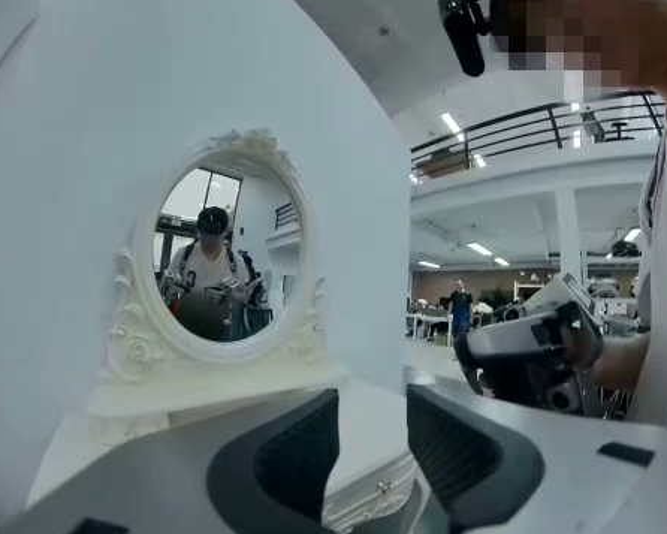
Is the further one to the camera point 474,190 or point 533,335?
point 474,190

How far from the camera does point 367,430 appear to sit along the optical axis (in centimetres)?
50.2

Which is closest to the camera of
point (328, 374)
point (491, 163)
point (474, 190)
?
point (328, 374)

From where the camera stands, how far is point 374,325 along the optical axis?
0.985m

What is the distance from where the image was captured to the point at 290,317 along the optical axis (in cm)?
73.4

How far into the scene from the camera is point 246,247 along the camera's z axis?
27.14 inches

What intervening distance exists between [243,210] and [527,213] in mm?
3701

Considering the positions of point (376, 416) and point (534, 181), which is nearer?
point (376, 416)

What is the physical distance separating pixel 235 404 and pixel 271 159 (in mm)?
744

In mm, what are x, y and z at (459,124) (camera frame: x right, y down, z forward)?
(2627, -3164, 3979)

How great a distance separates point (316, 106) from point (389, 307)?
949 mm

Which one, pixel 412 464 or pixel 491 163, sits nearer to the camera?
pixel 412 464

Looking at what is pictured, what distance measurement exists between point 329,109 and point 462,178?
2268 mm

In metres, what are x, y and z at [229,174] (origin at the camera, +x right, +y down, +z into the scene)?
(-0.323, -0.282, 0.657)

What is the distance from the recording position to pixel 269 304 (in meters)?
0.723

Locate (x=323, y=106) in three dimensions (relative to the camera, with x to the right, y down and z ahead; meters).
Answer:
(-0.060, -0.666, 0.843)

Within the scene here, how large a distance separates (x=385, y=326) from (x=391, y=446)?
0.634 meters

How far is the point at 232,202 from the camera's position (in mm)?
668

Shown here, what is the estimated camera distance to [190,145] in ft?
1.816

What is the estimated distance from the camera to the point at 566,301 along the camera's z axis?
14.6cm

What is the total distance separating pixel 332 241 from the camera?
85.3 centimetres

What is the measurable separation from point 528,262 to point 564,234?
3638 millimetres

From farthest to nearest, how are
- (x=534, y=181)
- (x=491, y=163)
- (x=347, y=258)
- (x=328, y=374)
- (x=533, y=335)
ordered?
(x=491, y=163) → (x=534, y=181) → (x=347, y=258) → (x=328, y=374) → (x=533, y=335)
